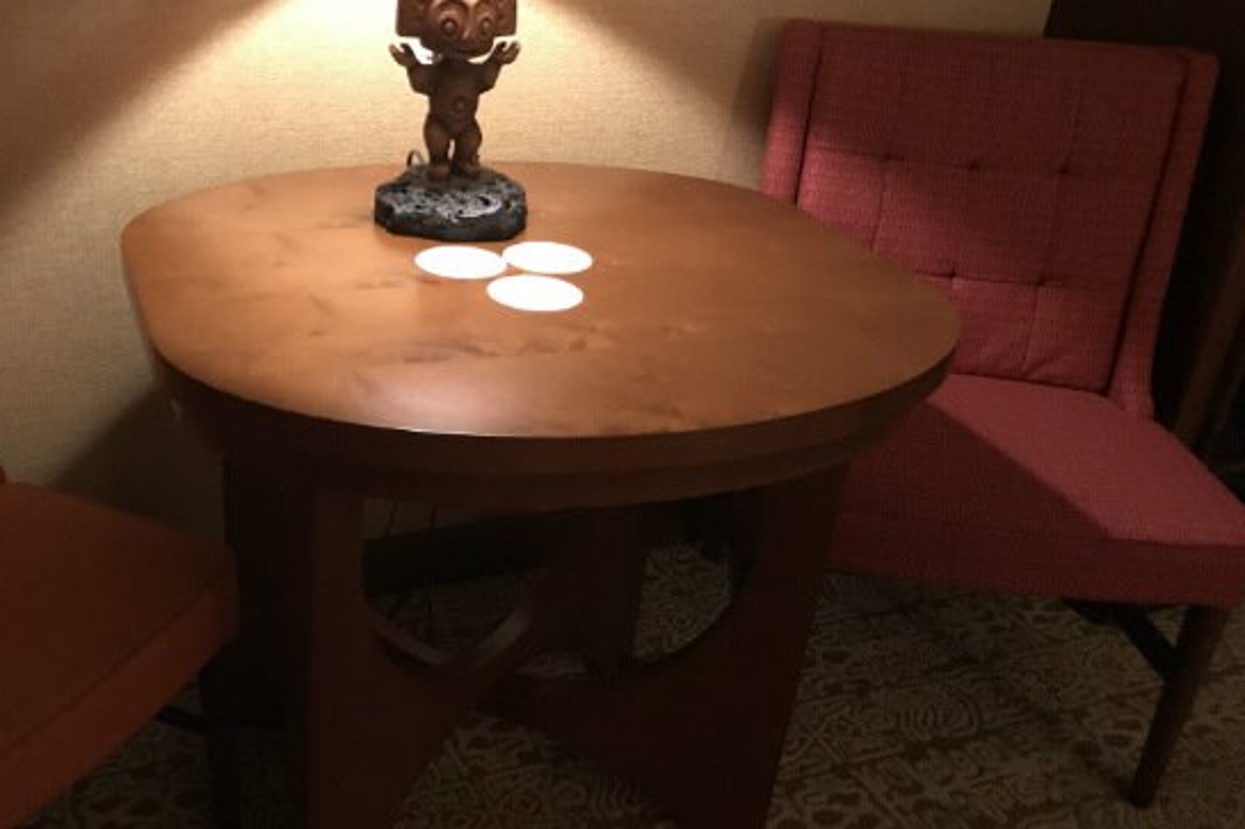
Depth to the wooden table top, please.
1.78 meters
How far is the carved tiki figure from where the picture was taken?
2.03 meters
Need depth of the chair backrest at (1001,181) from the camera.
2.50 meters
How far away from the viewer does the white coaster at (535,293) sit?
1.97 meters
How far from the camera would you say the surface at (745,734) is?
2.20 meters
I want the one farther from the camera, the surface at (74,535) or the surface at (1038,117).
the surface at (1038,117)
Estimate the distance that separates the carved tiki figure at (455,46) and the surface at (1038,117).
0.86 meters
